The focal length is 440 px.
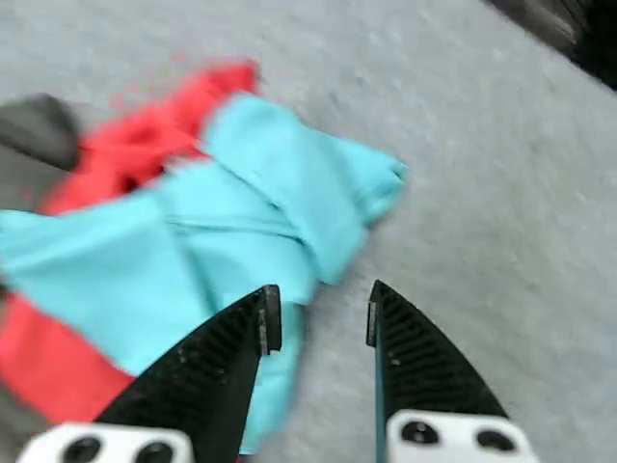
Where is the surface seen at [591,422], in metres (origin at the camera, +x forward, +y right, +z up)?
(0.296, 0.200, -0.134)

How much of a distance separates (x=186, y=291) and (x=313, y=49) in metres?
0.184

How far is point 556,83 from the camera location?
1.033 feet

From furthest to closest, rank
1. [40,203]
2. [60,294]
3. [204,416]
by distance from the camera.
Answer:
1. [40,203]
2. [60,294]
3. [204,416]

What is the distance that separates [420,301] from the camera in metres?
0.291

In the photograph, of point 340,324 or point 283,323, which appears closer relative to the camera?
point 283,323

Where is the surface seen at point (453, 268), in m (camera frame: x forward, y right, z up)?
(0.295, 0.105, -0.029)

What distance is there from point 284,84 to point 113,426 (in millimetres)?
257

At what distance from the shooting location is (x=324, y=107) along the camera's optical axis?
11.65 inches

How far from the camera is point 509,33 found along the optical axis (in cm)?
31.4

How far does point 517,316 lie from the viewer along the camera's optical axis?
0.976 feet

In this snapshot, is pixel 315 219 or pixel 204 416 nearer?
pixel 204 416

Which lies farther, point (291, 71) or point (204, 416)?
point (291, 71)

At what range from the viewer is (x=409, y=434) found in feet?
0.241

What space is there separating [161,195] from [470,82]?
22.5cm

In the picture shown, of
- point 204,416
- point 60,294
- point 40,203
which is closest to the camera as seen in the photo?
point 204,416

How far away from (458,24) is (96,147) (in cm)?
25.7

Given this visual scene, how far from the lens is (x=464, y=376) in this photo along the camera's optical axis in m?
0.091

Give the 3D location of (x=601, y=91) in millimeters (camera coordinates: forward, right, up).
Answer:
(318, 221, 98)

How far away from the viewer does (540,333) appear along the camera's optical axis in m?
0.298

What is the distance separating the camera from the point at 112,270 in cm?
21.7

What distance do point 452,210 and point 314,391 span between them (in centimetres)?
15.0

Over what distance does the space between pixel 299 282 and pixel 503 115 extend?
0.200 meters
